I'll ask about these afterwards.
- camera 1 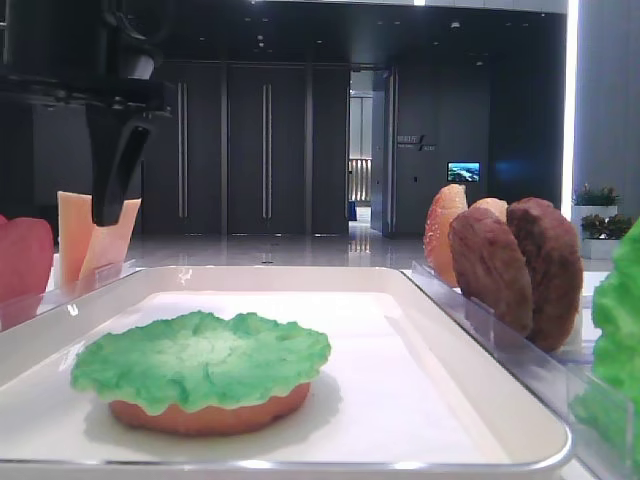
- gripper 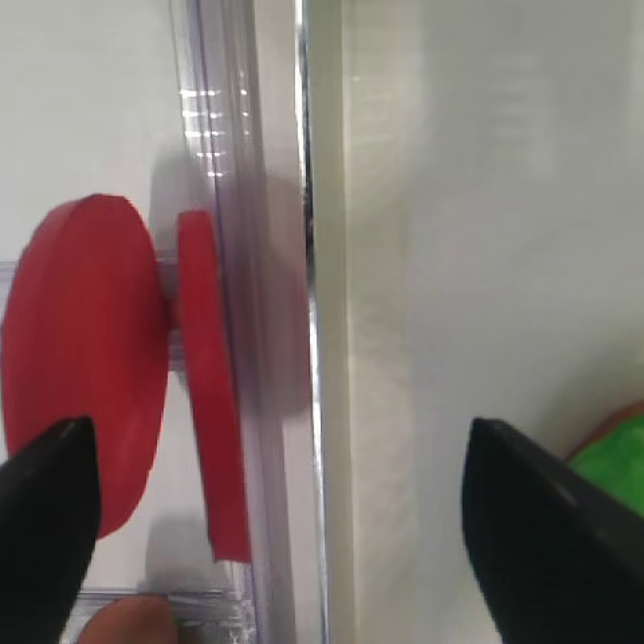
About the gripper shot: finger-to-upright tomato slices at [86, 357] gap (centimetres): 4.7
